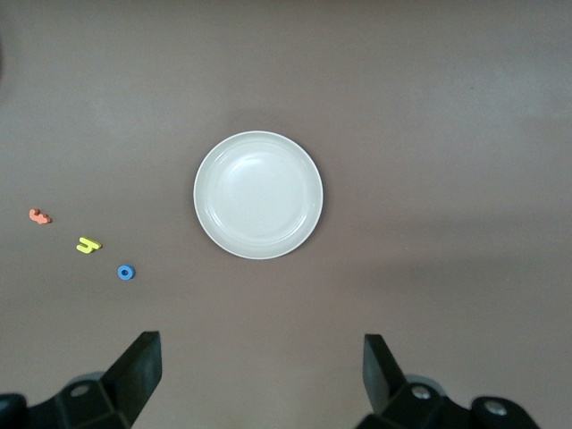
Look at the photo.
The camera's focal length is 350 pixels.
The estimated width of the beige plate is 0.203 m.
